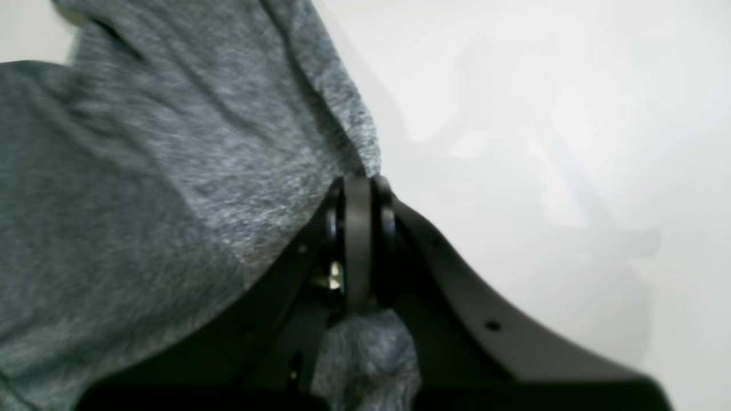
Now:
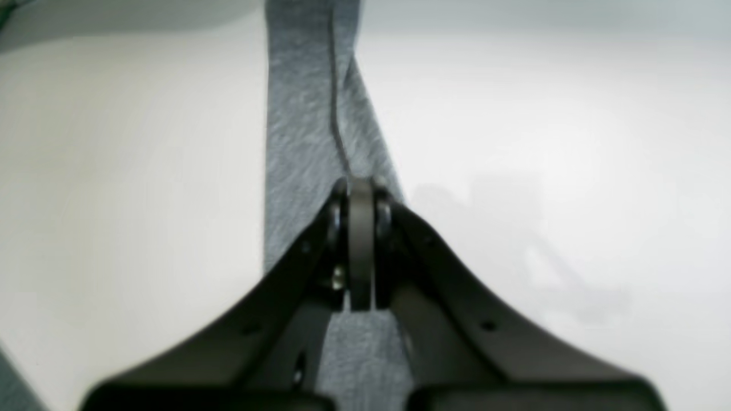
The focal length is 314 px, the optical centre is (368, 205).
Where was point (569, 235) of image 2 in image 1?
[402, 96]
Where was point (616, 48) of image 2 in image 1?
out of view
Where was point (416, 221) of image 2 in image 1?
on the gripper
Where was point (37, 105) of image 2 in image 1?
out of view
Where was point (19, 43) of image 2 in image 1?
out of view
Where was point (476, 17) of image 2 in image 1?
out of view
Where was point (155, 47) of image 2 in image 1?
out of view
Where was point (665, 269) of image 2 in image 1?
[502, 132]
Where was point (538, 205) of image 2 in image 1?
[370, 59]
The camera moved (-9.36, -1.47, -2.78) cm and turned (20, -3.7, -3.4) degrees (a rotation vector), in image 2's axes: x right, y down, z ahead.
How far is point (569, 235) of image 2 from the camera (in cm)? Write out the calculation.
Match in image 1: (402, 96)
Lens distortion: small
Corrected for the turn = (402, 96) rotated by (-20, 3.7, 3.4) degrees = (423, 212)
Disparity in x = 423 − 569 = -146 px
Pixels from centre = 423 − 368 = 55 px
Depth = (focal length × move right − pixels from centre × move ahead) / disparity = (314 × (-9.36) − 55 × (-2.78)) / (-146) = (-2939.04 − (-152.9)) / (-146) = -2786.14 / (-146) = 19.1 cm
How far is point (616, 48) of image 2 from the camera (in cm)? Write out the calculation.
Match in image 1: out of view, so can't triangulate
Depth ≈ 22.8 cm
